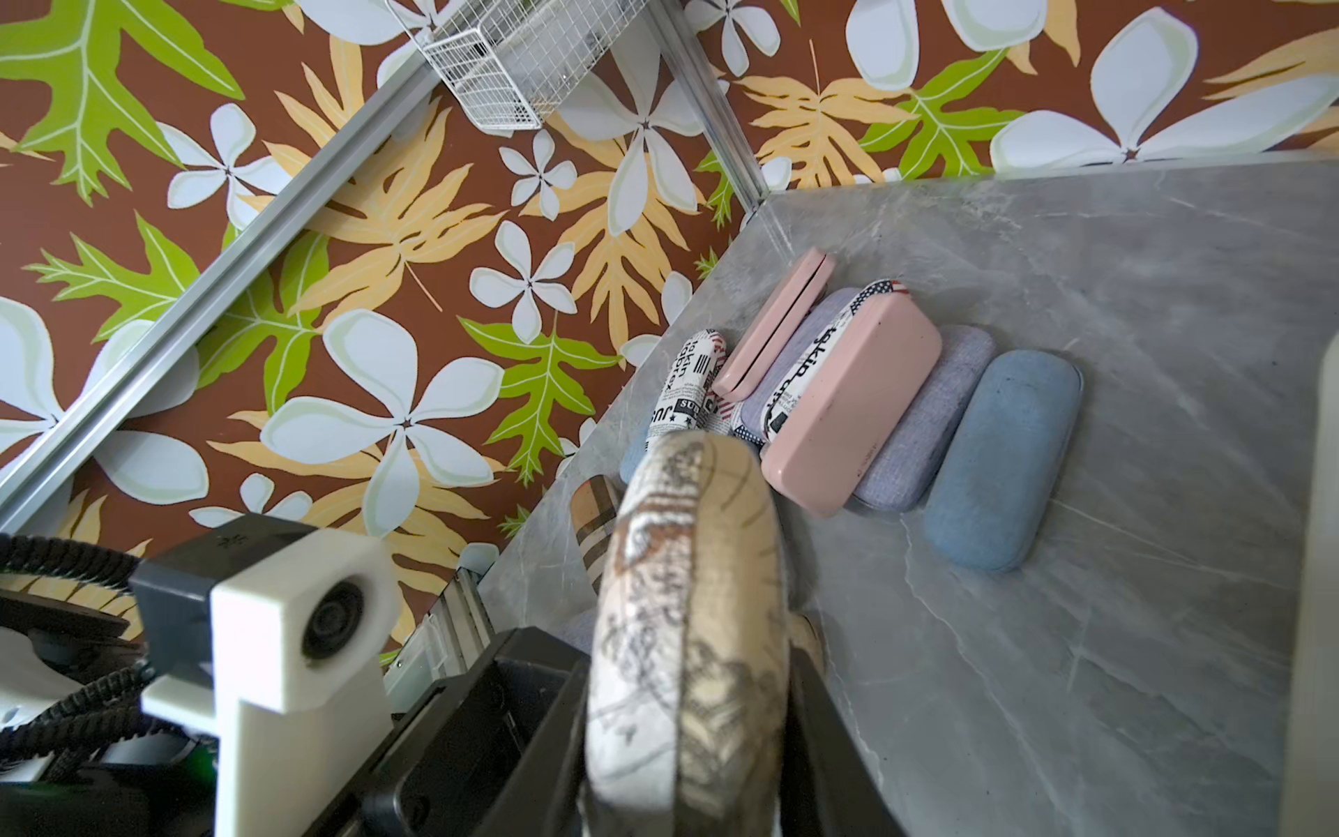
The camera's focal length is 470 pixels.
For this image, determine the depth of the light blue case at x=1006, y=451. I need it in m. 0.321 m or so.
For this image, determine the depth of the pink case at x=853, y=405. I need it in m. 0.351 m or so.
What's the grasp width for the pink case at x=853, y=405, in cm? Maybe 7.4 cm.
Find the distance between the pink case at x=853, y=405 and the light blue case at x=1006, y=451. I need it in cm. I get 10.2 cm.
